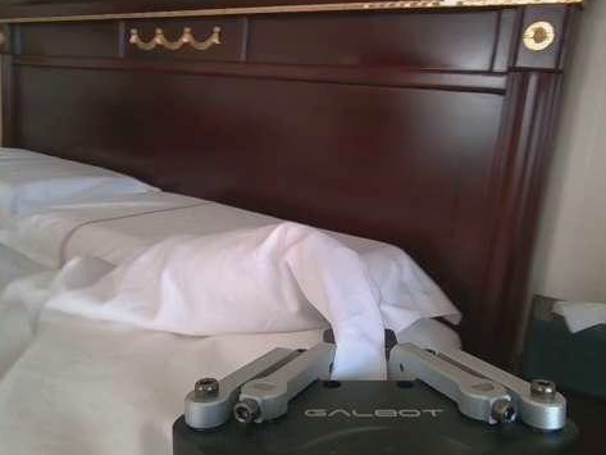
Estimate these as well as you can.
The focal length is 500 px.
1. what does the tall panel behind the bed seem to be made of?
it looks like dark, polished reddish-brown wood with gold-coloured trim.
2. distance from camera to the surface at x=358, y=94?
~0.935 m
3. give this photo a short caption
robot gripper tugging white bedding
4. Estimate how far from the lens the headboard at pixel x=313, y=128 is.
~1.008 m
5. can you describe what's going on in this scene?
a robot gripper marked galbot is holding a bunched-up piece of white fabric on a bed. the bed has rumpled white bedding and a dark wooden headboard with gold decorations. there's a pale wall on the right, with something dark in front of it and a bit of white on top.
